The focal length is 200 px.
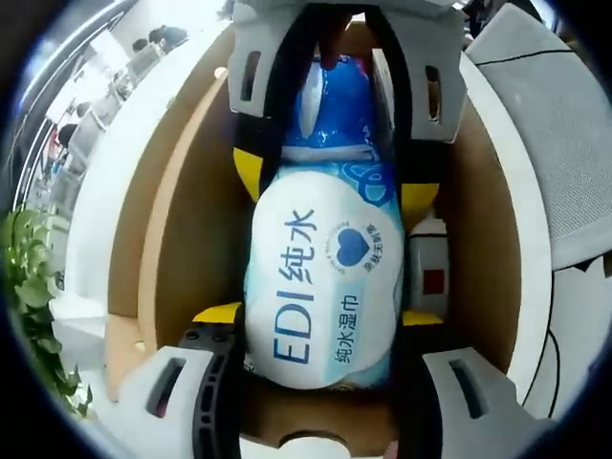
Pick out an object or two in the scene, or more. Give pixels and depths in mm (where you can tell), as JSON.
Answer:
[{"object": "red square", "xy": [431, 272], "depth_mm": 107}, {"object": "darker blue pack", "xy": [330, 105], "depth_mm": 120}, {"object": "open cardboard shoe box", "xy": [177, 220], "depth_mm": 84}, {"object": "grey chair seat", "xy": [535, 123]}]

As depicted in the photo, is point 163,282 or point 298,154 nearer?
point 163,282

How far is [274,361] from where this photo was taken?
84 millimetres

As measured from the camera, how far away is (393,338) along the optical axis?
0.078 metres

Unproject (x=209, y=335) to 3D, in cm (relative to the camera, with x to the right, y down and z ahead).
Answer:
(-4.7, 5.1, 7.2)

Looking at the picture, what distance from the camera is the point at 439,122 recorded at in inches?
2.60

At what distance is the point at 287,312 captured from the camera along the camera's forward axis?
0.090 m

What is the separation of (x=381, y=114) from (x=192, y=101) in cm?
25.0

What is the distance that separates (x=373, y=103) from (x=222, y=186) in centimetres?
12.5

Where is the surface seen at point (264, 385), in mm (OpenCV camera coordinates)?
(-29, 96, 88)

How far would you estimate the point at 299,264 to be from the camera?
0.315ft

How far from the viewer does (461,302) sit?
0.298ft

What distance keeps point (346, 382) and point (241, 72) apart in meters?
0.156

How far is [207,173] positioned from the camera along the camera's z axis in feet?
0.340

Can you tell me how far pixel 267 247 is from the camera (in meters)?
0.101

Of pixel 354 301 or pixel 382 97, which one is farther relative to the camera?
pixel 382 97

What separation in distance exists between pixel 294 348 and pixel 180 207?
0.288 ft

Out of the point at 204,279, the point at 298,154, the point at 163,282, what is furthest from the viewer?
the point at 298,154
